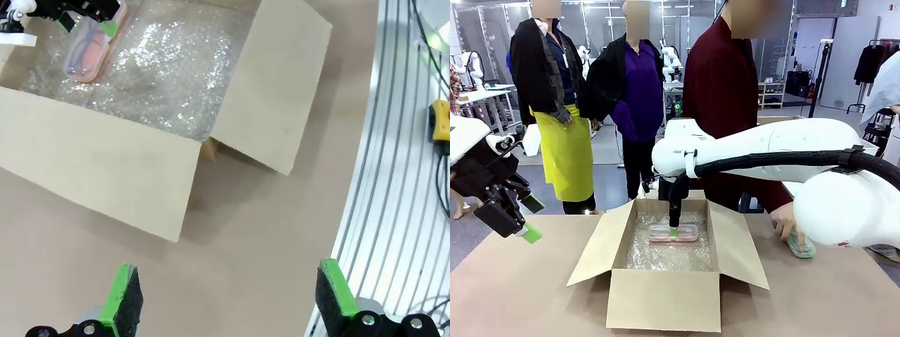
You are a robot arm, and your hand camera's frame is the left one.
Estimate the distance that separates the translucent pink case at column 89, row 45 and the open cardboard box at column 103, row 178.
The distance of the translucent pink case at column 89, row 45 from the open cardboard box at column 103, row 178 is about 25.8 cm.
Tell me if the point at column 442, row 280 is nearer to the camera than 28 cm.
no
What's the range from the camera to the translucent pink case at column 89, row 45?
The translucent pink case at column 89, row 45 is at a depth of 45.5 cm.
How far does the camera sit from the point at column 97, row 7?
The z-distance from the camera to the point at column 97, row 7 is 36.7 cm.
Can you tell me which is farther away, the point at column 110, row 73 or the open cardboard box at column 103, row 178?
Of the pair the point at column 110, row 73 and the open cardboard box at column 103, row 178, the one farther out is the point at column 110, row 73.
